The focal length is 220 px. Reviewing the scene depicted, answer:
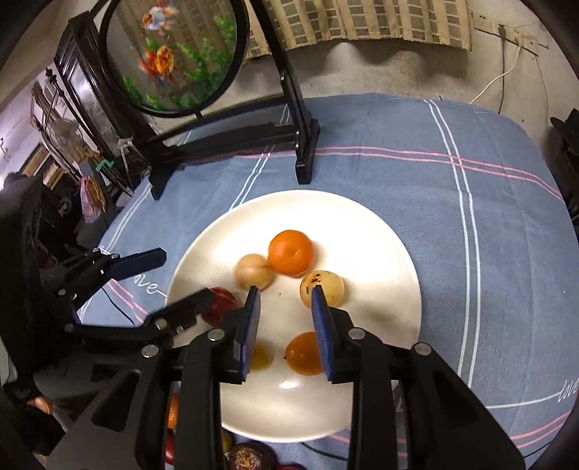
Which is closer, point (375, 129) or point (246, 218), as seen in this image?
point (246, 218)

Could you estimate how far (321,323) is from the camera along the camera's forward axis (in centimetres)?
8.7

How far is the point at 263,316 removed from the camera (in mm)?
210

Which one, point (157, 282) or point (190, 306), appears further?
point (157, 282)

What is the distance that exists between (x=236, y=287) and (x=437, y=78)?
97.3 centimetres

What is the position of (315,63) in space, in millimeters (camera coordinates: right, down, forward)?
(116, -705, 704)

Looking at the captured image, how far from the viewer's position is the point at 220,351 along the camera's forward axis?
0.070 m

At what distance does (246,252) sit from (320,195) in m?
0.107

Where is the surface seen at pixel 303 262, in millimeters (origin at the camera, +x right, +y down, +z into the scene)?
(15, 24, 204)

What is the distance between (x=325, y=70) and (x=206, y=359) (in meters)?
0.994

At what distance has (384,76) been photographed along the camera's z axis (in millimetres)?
649

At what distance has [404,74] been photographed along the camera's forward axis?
0.602 metres

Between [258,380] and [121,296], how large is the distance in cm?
28.1

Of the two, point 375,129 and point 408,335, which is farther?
point 375,129

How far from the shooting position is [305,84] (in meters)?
0.806

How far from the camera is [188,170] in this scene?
431mm

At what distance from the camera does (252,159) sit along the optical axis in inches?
14.82

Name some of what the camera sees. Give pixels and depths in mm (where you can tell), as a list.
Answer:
- blurred tan fruit [254,271]: 208 mm
- pale spotted fruit [326,287]
- white plate [369,224]: 205 mm
- blurred yellow fruit [261,356]: 179 mm
- dark red fruit [220,303]
- black stand [232,141]: 359 mm
